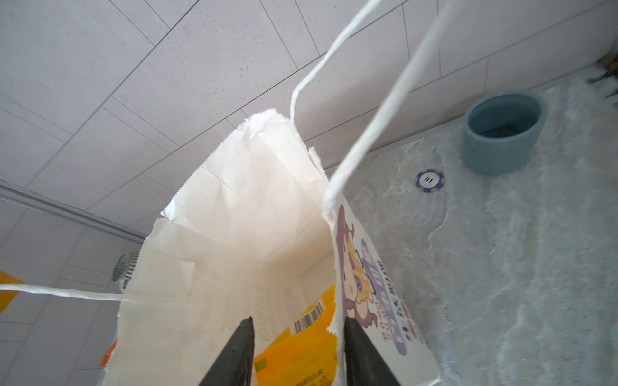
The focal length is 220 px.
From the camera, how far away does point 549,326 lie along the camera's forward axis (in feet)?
0.736

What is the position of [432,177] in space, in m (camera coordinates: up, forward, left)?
(0.046, 0.347, -0.217)

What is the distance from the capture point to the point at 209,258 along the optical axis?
0.232m

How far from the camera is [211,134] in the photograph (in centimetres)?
43.8

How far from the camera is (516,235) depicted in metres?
0.268

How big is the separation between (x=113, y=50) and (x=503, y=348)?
61.2 centimetres

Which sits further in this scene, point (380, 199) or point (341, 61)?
point (380, 199)

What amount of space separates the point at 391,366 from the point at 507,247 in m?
0.266

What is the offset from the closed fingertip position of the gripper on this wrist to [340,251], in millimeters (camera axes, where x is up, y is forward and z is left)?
(32, 5, -21)

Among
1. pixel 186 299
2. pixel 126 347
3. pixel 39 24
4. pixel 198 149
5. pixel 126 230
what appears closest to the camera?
pixel 126 347

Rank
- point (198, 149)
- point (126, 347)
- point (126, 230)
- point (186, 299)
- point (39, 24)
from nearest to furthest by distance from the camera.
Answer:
point (126, 347) < point (186, 299) < point (39, 24) < point (198, 149) < point (126, 230)

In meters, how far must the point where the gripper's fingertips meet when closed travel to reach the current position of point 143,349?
0.138

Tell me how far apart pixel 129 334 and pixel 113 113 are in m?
0.411

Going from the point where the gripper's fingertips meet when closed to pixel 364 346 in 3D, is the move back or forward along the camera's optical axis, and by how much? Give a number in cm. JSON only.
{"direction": "back", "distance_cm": 2.0}

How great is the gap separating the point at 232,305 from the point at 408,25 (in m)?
0.394

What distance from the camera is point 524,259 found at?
25.5cm

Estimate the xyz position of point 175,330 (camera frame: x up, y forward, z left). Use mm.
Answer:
(-99, 187, 105)

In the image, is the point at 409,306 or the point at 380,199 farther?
the point at 380,199

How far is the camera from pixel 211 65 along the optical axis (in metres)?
0.330

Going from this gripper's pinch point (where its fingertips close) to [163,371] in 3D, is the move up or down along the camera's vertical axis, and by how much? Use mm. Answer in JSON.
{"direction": "down", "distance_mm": 64}

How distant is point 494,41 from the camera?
29.8cm

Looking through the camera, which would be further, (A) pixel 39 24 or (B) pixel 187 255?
(A) pixel 39 24

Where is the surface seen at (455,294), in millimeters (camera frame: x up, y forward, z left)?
(-103, 275, -200)

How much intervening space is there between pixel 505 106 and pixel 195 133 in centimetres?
50.2

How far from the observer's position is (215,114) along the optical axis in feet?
1.316

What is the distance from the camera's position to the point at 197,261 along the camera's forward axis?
22.1 cm
